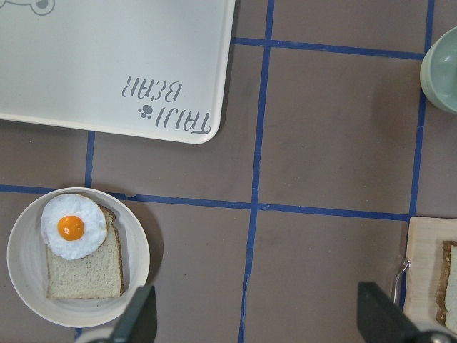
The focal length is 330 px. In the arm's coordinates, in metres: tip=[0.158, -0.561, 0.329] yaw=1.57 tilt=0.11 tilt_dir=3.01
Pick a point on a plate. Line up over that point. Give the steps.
Plate: at (26, 253)
Going straight down, the gripper lands at: (236, 214)
Offset right in the picture: about -0.303 m
Offset up in the picture: about -0.047 m
Picture right, in the arm's axes = (cos(yaw), sin(yaw)) = (cos(1.57), sin(1.57)) = (0.001, 1.000)
Picture up, in the arm's axes = (-sin(yaw), cos(yaw)) = (-1.000, 0.001)
Move = offset right * picture right + offset up * picture up = -0.303 * (0.001, 1.000) + (-0.047) * (-1.000, 0.001) = (0.047, -0.303) m
Goal = tip + move = (0.158, -0.561) + (0.047, -0.303) = (0.205, -0.864) m
Distance to move = sqrt(0.047^2 + (-0.303)^2) = 0.307 m
Lined up before the move (within 0.02 m)? 0.307 >= 0.02, so no
